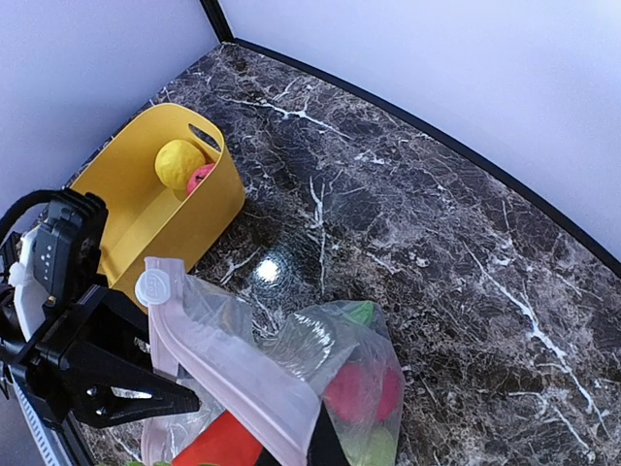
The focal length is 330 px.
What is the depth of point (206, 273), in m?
0.439
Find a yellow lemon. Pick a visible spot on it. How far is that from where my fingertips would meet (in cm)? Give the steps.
Where the fingertips would meet: at (302, 402), depth ≈ 9.4 cm
Yellow lemon: at (179, 160), depth ≈ 44.8 cm
Forward = object depth - fingertip depth = 44.8 - 9.4 = 35.4 cm
Right of the fingertips ≈ -17.5 cm
Down from the fingertips ≈ -15.6 cm
Straight-line distance = √(forward² + right² + down²) = √(35.4² + (-17.5)² + (-15.6)²) = 42.5 cm
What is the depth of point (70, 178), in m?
0.625
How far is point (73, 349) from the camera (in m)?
0.141
